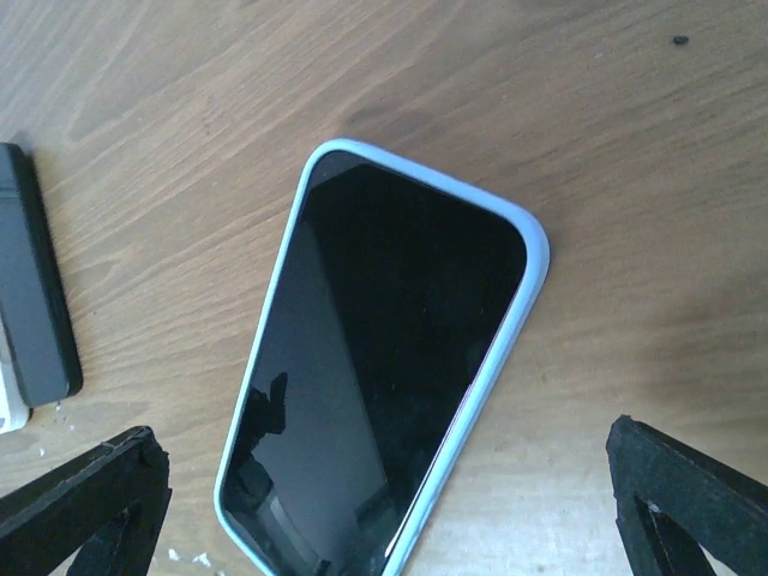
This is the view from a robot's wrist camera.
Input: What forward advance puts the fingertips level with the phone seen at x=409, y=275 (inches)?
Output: 1.6 in.
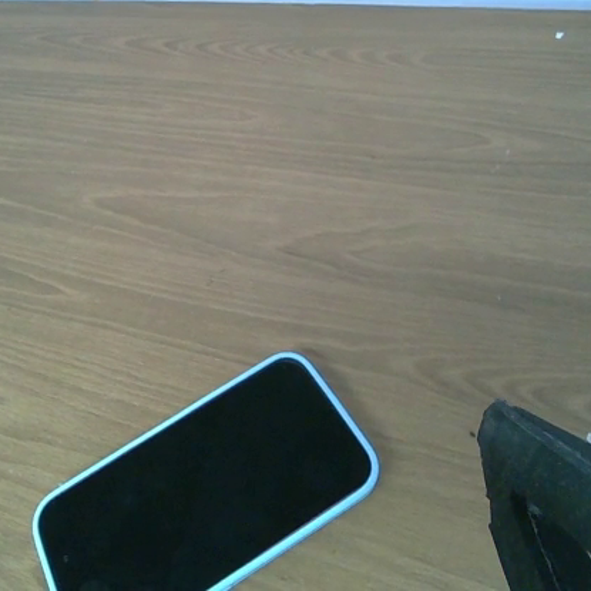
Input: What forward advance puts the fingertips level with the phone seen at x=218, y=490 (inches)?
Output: 4.0 in.
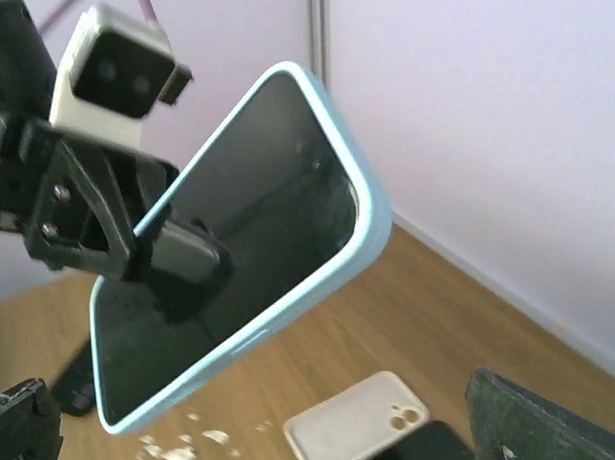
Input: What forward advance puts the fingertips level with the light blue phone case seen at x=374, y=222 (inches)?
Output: 1.1 in.
